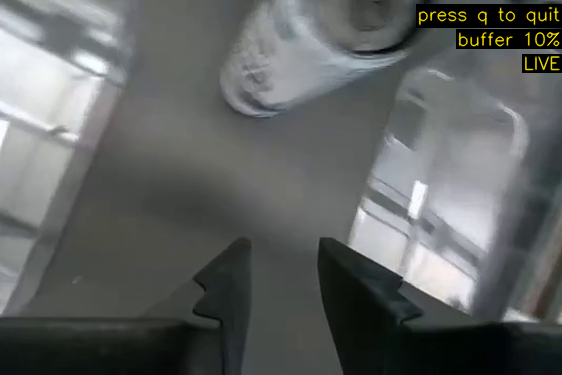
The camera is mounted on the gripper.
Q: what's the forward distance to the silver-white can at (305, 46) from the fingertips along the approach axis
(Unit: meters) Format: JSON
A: {"value_m": 0.041}
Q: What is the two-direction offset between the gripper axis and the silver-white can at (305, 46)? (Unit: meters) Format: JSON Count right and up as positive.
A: {"right_m": 0.008, "up_m": 0.061}
